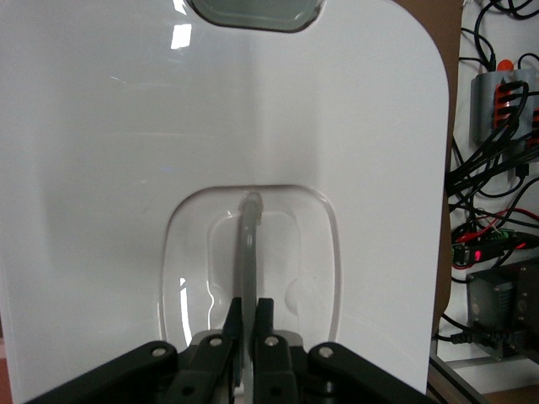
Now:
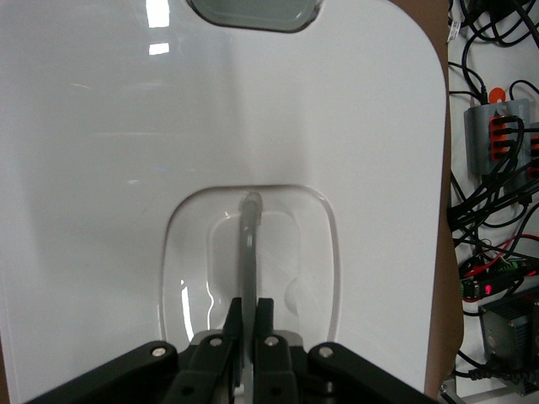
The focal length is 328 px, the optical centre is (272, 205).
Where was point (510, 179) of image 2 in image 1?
[509, 147]
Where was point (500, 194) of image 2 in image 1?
[499, 161]
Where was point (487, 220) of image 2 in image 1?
[483, 189]
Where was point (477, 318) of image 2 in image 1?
[464, 285]
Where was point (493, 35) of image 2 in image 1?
[508, 6]
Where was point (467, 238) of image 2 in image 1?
[462, 204]
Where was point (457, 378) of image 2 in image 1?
[439, 341]
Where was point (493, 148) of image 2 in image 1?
[496, 115]
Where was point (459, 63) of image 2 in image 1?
[472, 29]
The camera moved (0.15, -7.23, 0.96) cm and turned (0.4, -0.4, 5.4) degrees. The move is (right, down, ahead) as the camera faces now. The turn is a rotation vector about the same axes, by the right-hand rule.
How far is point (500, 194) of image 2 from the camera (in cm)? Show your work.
Match in image 1: (499, 161)
Lens distortion: small
With the camera's turn undone = (499, 161) rotated by (-0.4, 0.4, -5.4) degrees = (497, 142)
Disparity in y = 142 - 194 = -52 px
Pixels from centre = 142 - 205 = -63 px
Depth = (focal length * move down - pixels from centre * move ahead) / disparity = (328 * (-7.23) - (-63) * 0.96) / (-52) = (-2371.44 - (-60.48)) / (-52) = -2310.96 / (-52) = 44.4 cm
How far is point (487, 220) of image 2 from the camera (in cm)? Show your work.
Match in image 1: (483, 189)
Lens distortion: small
With the camera's turn undone = (483, 189) rotated by (-0.4, 0.4, -5.4) degrees = (484, 171)
Disparity in y = 171 - 220 = -49 px
Pixels from centre = 171 - 205 = -34 px
Depth = (focal length * move down - pixels from centre * move ahead) / disparity = (328 * (-7.23) - (-34) * 0.96) / (-49) = (-2371.44 - (-32.64)) / (-49) = -2338.8 / (-49) = 47.7 cm
